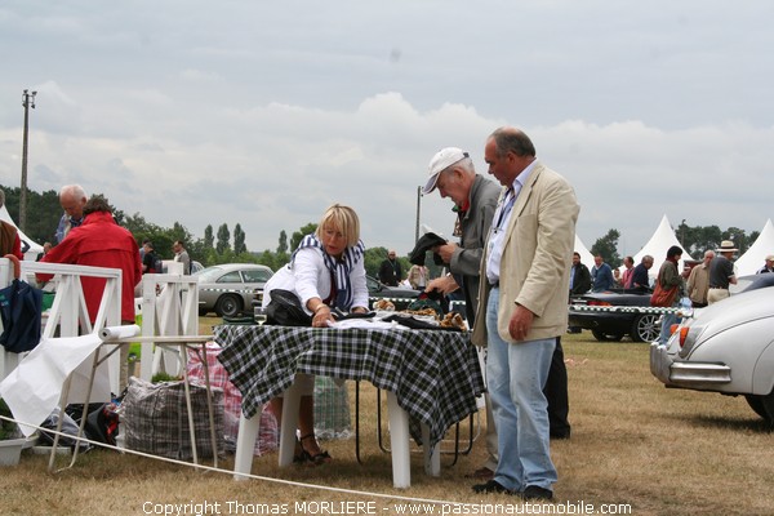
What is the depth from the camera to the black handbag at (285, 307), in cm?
638.1
